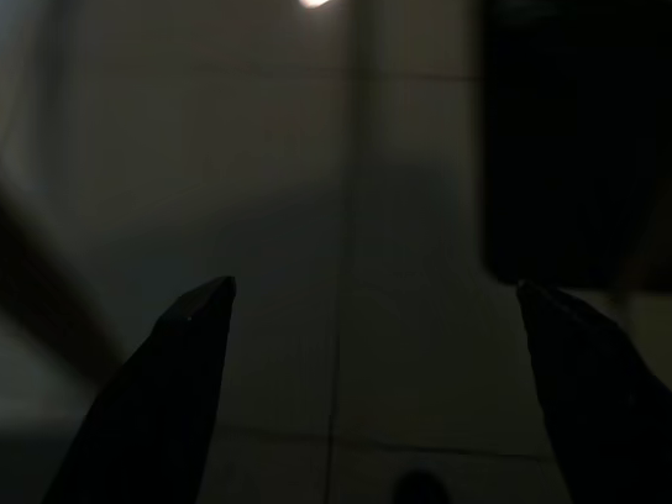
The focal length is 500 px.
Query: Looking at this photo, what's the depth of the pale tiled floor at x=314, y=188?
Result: Maybe 797 millimeters.
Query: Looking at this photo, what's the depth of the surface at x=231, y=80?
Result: Maybe 852 millimeters.
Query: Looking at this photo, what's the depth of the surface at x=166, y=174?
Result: Maybe 808 millimeters.
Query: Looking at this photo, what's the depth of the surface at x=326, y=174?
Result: Maybe 803 millimeters.
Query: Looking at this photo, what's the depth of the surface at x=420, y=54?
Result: Maybe 857 millimeters.
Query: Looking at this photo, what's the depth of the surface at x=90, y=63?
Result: Maybe 863 millimeters.
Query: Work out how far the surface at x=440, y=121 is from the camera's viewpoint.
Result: Its depth is about 822 millimeters.
